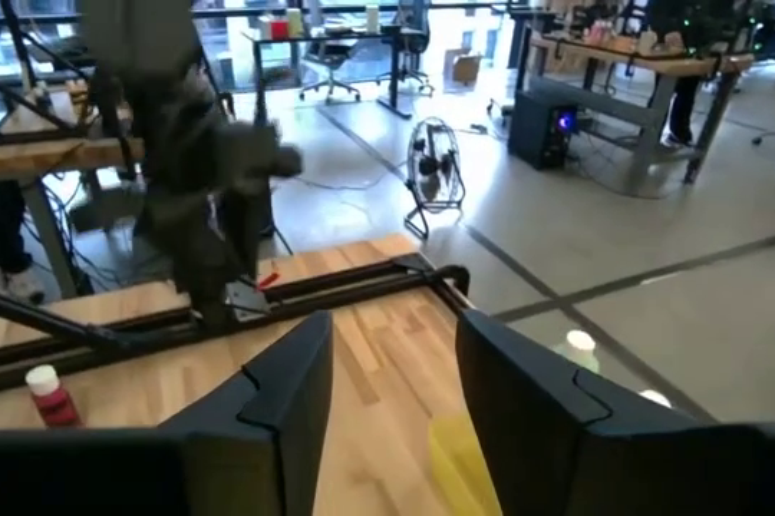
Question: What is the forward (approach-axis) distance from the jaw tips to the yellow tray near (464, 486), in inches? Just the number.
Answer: 10.1

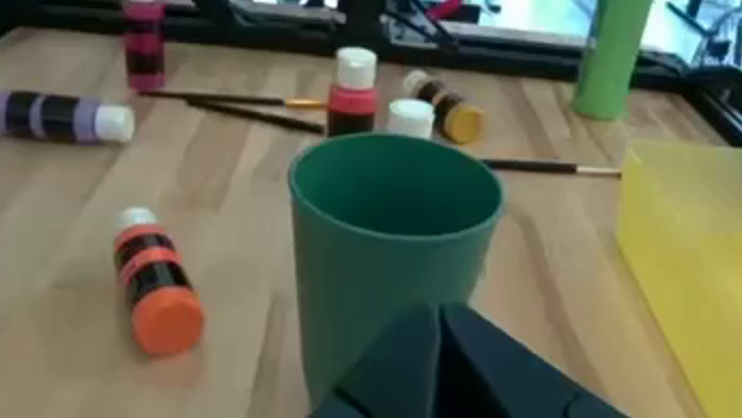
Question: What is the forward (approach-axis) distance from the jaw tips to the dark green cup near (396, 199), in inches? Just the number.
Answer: 8.4

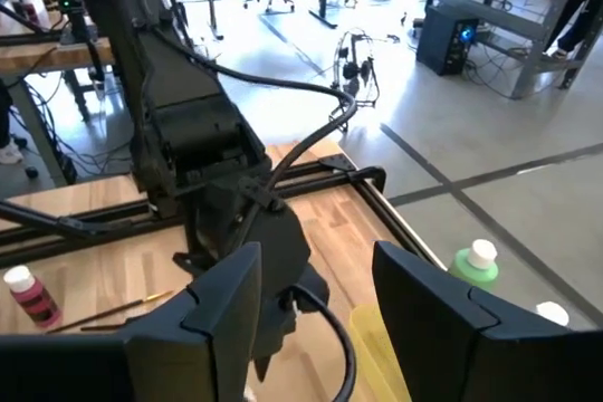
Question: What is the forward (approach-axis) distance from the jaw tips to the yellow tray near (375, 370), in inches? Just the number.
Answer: 8.9

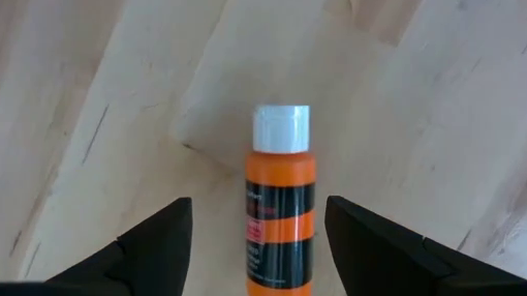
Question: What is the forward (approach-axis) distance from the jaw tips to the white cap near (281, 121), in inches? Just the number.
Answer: 1.9

